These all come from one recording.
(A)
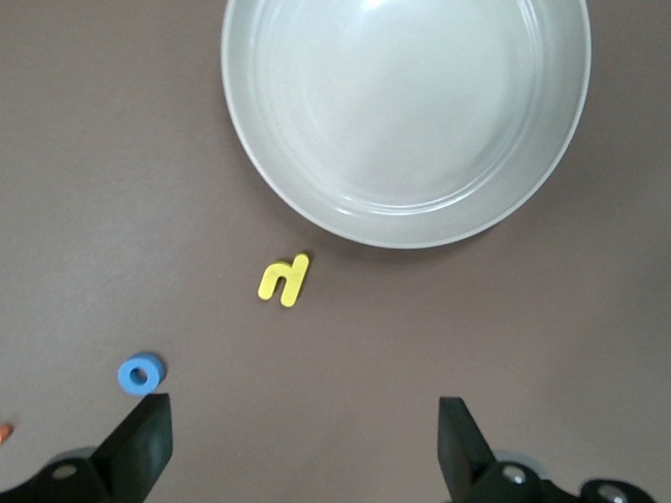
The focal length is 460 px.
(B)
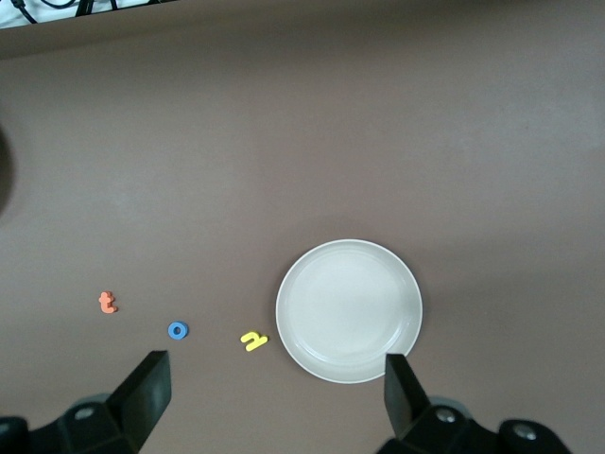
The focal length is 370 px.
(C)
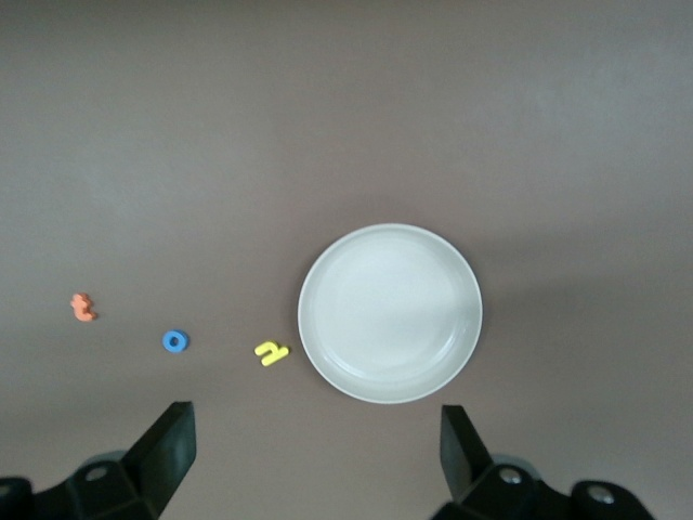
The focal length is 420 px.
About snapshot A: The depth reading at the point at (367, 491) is 0.32 meters.
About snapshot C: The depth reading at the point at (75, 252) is 0.46 meters.
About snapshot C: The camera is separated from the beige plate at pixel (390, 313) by 0.47 meters.
